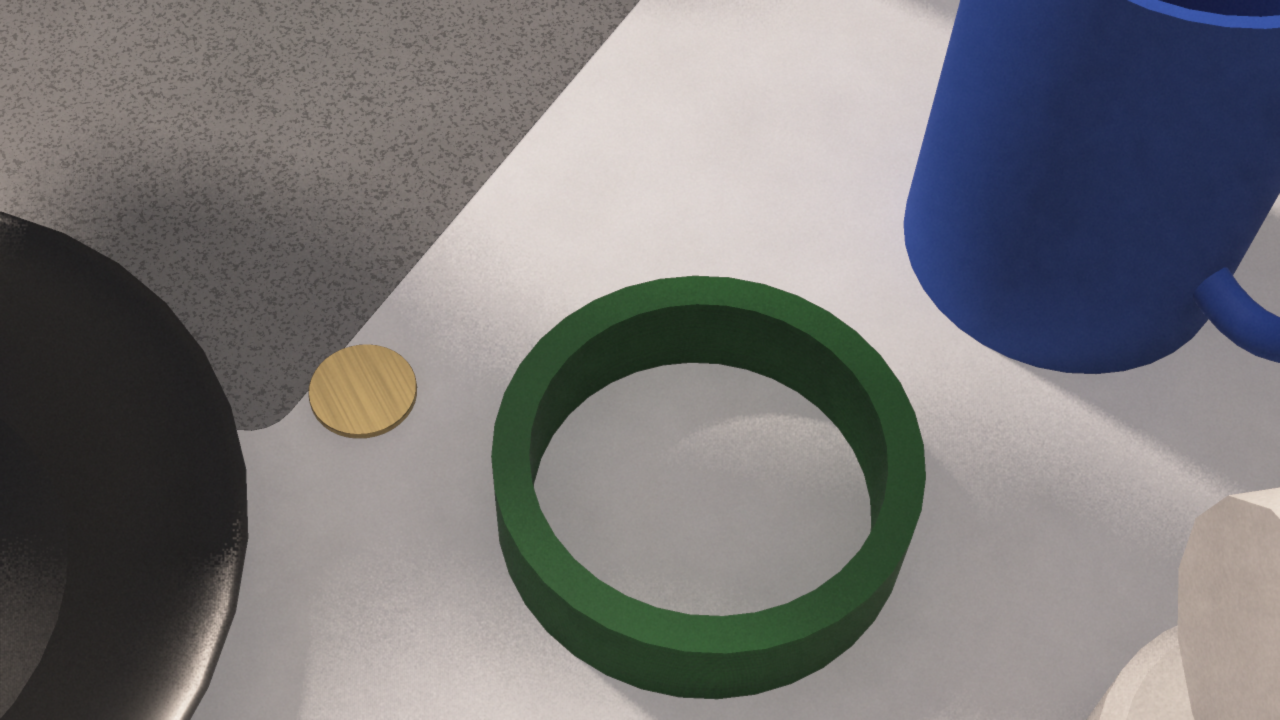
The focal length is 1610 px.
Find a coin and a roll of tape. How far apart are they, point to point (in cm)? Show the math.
Coin: at (362, 391), depth ≈ 37.3 cm
Roll of tape: at (736, 340), depth ≈ 37.3 cm
Difference across the image ≈ 8.7 cm
Depth difference = 37.3 - 37.3 = 0.0 cm
Distance = √(difference across the image² + depth difference²) = √(8.7² + 0.0²) = 8.7 cm
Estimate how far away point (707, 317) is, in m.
0.367
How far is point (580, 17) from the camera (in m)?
0.444
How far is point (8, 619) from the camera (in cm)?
33.7
